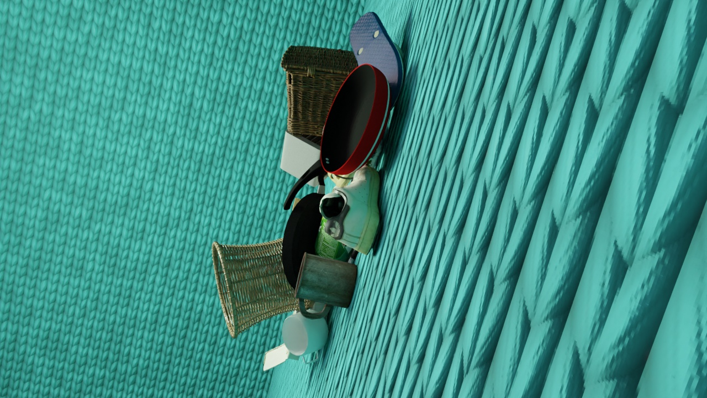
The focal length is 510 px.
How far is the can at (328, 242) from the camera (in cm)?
104.9
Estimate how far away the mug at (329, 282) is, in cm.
98.1
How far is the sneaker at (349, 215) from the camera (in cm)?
91.4
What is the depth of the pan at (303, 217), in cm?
113.1
